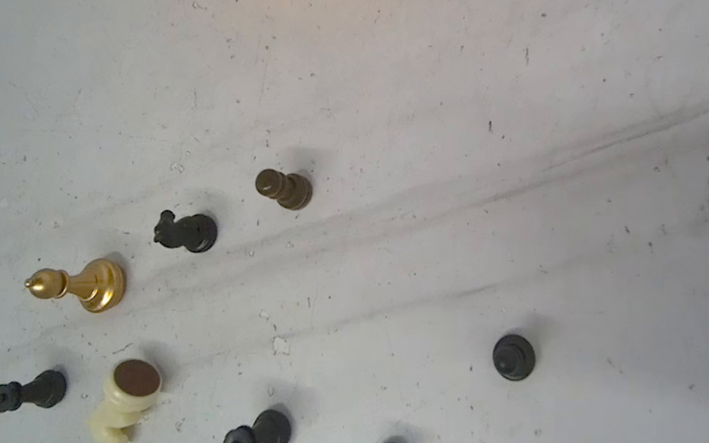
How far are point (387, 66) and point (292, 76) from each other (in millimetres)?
50

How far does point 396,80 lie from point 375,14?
3.5 cm

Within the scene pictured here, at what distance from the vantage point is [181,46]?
28.7 cm

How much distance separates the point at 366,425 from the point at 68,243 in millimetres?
192

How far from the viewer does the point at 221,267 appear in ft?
0.836

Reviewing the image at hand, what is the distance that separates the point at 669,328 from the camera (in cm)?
17.2

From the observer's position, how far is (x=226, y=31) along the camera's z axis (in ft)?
0.903

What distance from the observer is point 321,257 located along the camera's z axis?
0.234 meters

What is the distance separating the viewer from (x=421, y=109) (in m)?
0.223

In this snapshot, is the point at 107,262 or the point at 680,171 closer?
the point at 680,171

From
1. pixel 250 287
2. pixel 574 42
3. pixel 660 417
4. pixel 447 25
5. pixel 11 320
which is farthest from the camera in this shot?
pixel 11 320

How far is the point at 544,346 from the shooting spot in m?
0.189

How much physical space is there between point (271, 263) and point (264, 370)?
0.044 m

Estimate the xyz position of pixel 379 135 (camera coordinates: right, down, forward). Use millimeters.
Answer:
(13, -37, 230)

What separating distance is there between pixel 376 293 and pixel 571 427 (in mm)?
90

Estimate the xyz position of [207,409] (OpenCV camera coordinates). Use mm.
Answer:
(-65, 79, 247)

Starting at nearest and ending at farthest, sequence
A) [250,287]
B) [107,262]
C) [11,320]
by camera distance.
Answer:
[250,287]
[107,262]
[11,320]

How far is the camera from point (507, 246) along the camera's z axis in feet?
0.654

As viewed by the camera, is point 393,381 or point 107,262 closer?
point 393,381

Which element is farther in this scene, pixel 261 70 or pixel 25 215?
pixel 25 215

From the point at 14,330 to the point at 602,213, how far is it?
1.013ft

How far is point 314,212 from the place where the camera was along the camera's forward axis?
0.782 ft

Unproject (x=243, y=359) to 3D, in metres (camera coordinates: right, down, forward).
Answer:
(-0.048, 0.057, 0.243)
